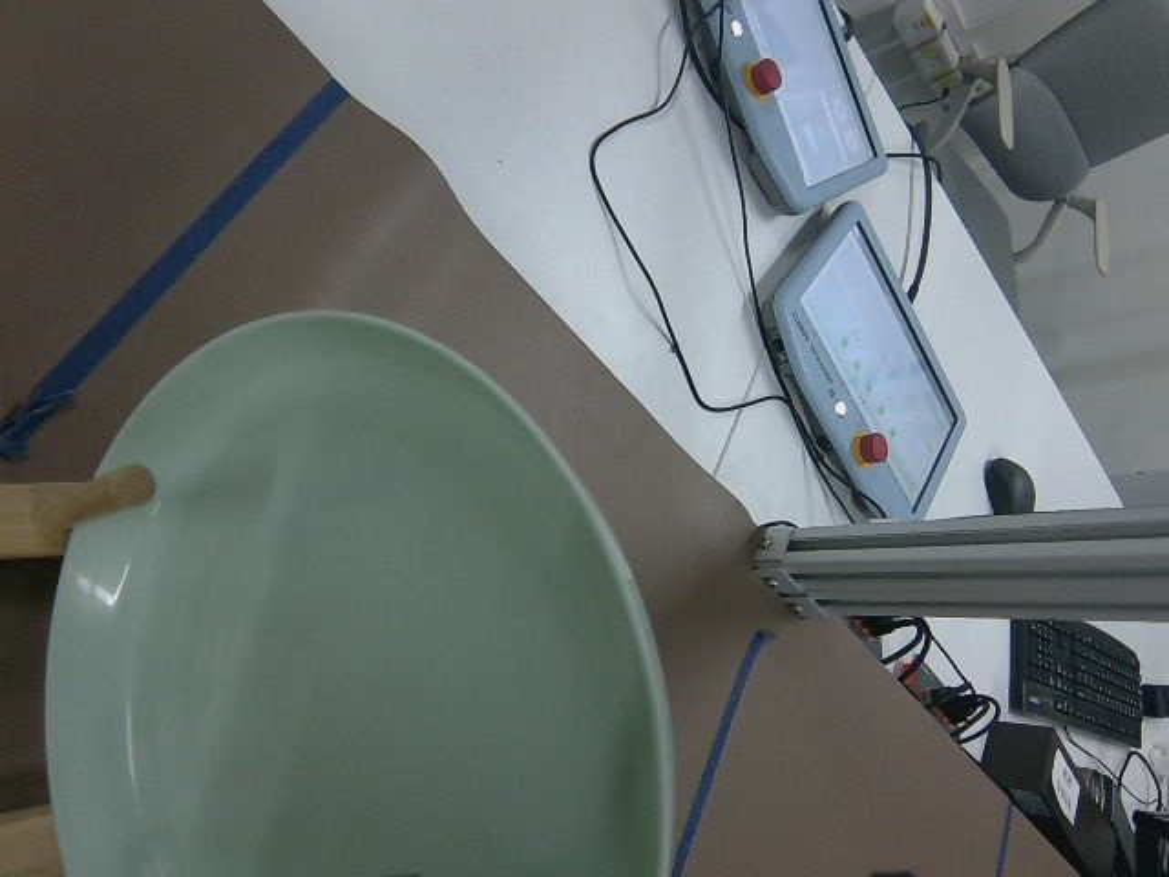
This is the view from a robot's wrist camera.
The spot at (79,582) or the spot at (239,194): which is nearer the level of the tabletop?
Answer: The spot at (239,194).
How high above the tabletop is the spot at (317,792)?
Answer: 0.127 metres.
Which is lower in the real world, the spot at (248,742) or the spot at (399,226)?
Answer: The spot at (399,226).
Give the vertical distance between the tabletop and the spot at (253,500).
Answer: 0.113 metres.
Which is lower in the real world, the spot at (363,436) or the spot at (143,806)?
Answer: The spot at (143,806).
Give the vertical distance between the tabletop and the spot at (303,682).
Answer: 0.122 metres.
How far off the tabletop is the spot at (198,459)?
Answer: 0.104 metres.
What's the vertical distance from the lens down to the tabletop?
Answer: 0.356 metres.
